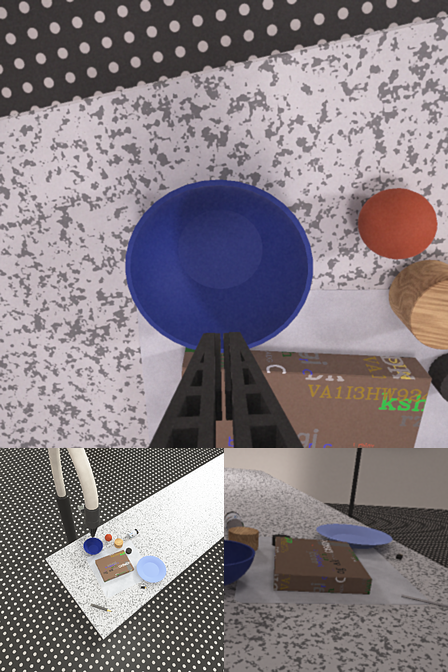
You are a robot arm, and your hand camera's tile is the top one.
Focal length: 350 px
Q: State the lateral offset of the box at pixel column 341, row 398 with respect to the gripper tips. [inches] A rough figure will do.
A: Right: 3 inches.
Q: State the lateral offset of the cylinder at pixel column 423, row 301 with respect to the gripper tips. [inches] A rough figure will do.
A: Right: 5 inches.
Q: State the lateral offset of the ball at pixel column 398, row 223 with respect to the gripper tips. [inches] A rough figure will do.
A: Right: 4 inches.
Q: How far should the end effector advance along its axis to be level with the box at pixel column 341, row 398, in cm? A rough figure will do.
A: 9 centimetres.
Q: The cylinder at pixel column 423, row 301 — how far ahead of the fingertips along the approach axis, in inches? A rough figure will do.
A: 3 inches.
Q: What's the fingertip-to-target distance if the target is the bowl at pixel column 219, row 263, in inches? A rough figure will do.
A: 4 inches.
